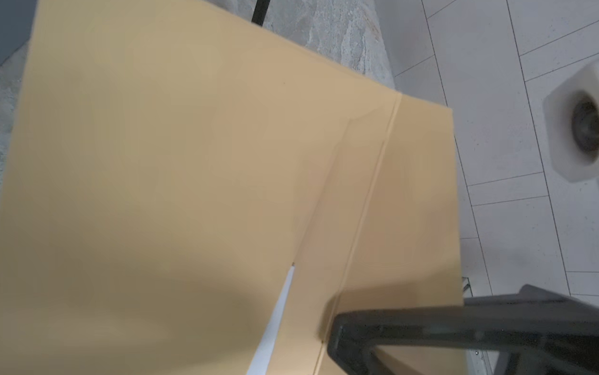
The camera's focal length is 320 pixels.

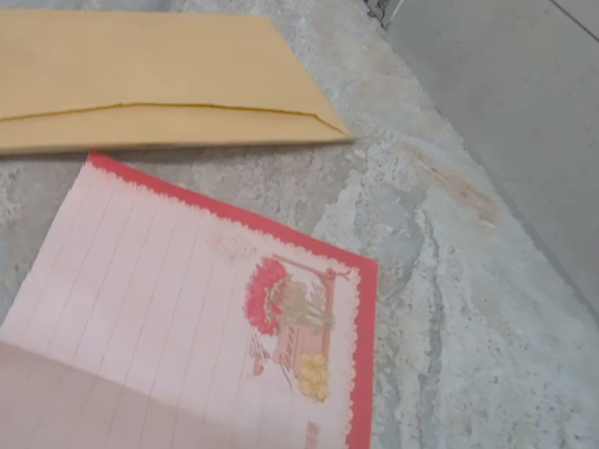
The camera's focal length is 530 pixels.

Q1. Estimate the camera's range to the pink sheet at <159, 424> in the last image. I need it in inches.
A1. Close to 6.2 inches.

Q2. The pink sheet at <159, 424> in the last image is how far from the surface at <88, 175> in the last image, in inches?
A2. Somewhere around 3.9 inches.

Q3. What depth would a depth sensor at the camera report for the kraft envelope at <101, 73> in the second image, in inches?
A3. Maybe 10.1 inches.

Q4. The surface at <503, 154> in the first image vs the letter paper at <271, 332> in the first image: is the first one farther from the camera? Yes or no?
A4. yes

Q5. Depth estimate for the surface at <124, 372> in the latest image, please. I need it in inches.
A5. Approximately 6.4 inches.

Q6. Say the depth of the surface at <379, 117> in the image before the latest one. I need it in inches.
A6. Somewhere near 5.2 inches.

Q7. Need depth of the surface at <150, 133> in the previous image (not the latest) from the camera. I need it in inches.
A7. 3.9 inches or so.

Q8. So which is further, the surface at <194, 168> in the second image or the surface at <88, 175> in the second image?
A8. The surface at <194, 168> in the second image sits farther back.

